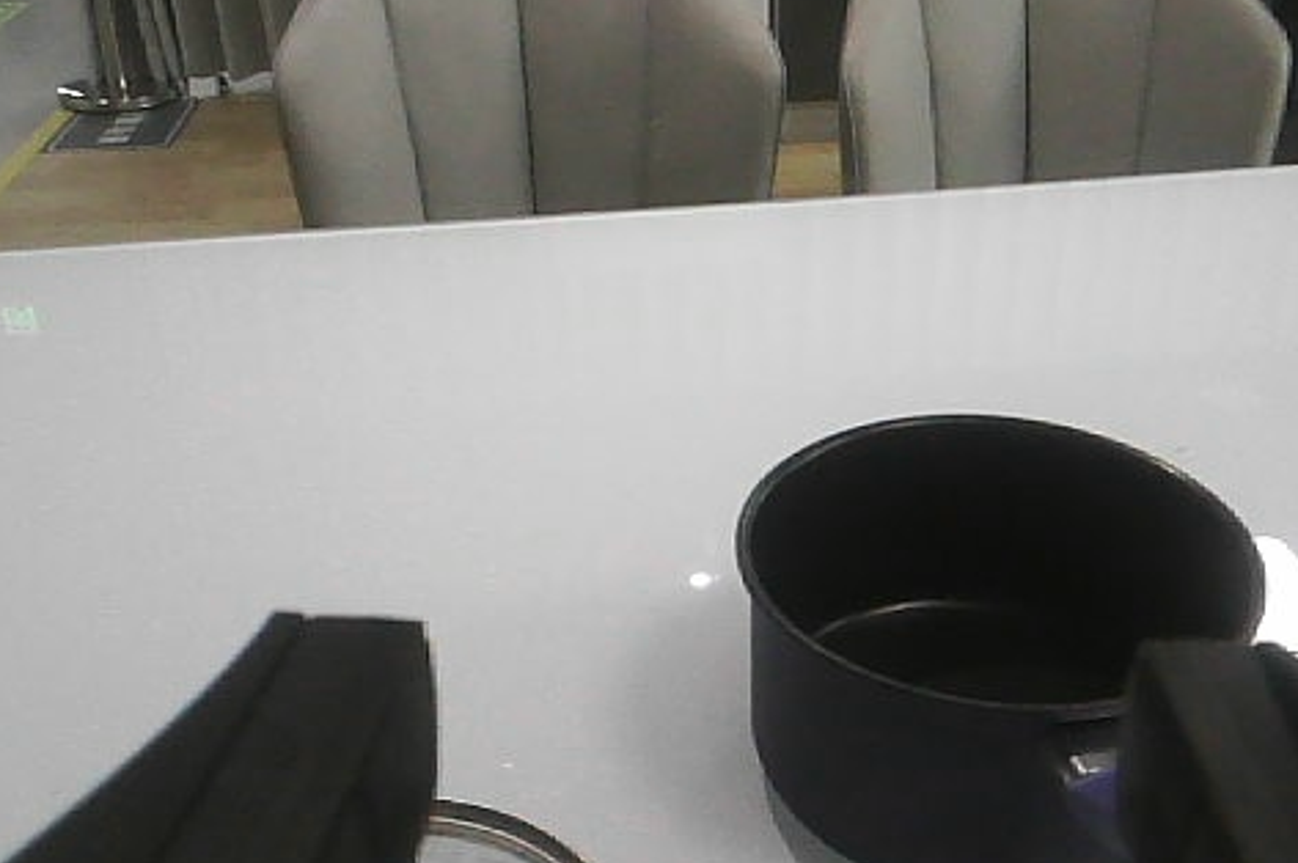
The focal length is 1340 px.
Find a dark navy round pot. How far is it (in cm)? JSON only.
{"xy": [961, 578], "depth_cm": 54.5}
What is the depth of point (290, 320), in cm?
80.0
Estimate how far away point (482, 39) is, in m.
1.365
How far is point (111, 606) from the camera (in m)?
0.558
